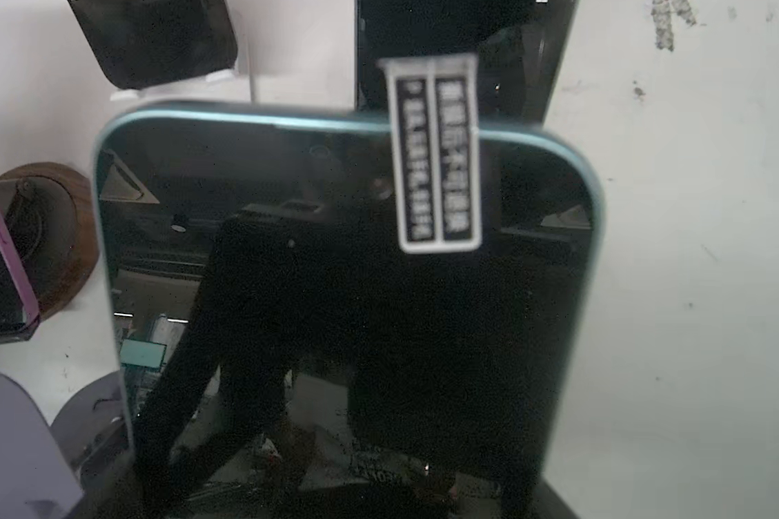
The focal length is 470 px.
How long is the white sticker please in millimeters?
24
Can you estimate how wide the white sticker actually is in millimeters?
11
What's the camera depth reading for the white sticker in millimeters?
60
